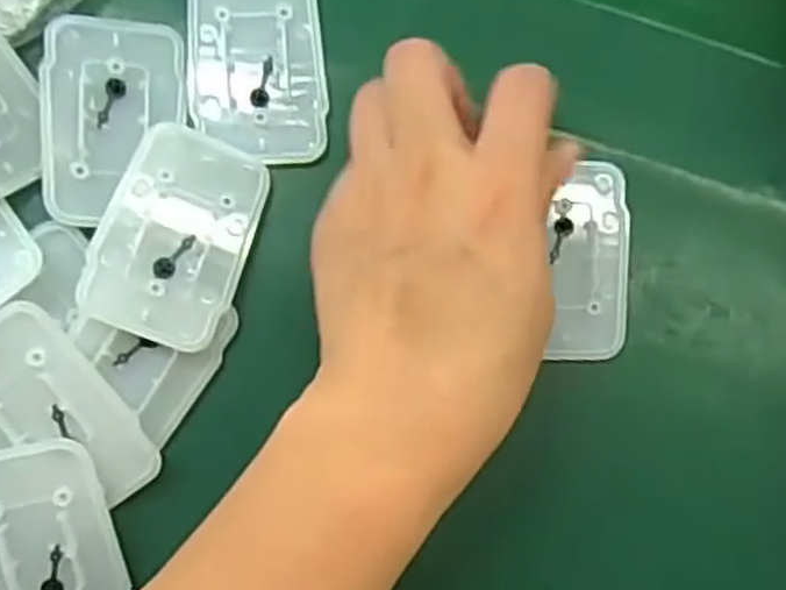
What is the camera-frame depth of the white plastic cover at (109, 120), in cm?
29.1
